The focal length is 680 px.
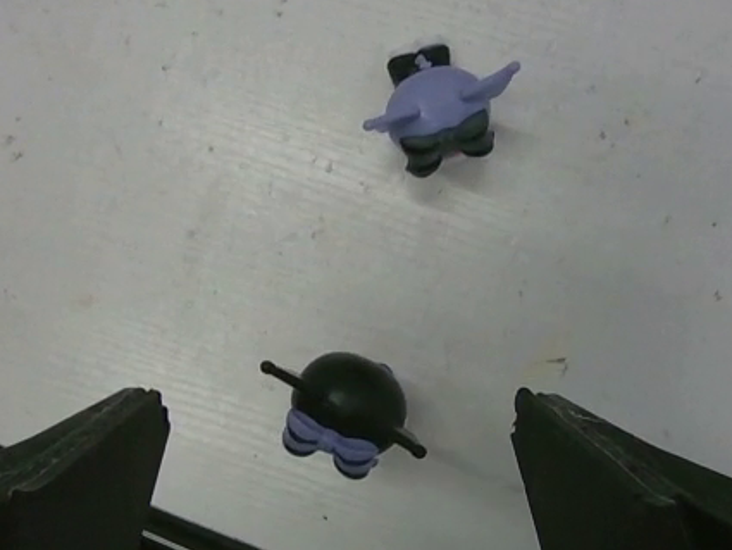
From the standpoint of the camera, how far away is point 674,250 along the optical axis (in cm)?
25.0

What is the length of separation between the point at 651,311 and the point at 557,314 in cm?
3.4

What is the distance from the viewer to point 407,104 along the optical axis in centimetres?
22.6

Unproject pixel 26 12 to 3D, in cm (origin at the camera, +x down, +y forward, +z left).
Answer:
(-10.9, 27.6, 14.1)

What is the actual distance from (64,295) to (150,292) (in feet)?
0.120

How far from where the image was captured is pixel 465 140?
0.728ft

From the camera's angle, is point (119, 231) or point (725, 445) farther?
point (119, 231)

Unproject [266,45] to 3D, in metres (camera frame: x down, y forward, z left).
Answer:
(-0.090, 0.267, 0.039)

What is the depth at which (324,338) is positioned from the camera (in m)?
0.259

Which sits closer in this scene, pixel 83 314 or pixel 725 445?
pixel 725 445

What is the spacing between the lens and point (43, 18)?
0.275 metres

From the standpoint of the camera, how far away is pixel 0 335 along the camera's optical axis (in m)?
0.270

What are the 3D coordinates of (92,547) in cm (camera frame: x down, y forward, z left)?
(4.4, 10.8, 4.5)

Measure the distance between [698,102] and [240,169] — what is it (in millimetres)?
173

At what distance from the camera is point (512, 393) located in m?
0.252

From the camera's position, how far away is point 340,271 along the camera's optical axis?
0.260 meters

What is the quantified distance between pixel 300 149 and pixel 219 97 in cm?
3.9

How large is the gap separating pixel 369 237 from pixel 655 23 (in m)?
0.132

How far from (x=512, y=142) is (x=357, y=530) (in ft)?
0.515

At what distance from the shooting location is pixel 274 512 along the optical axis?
0.842ft
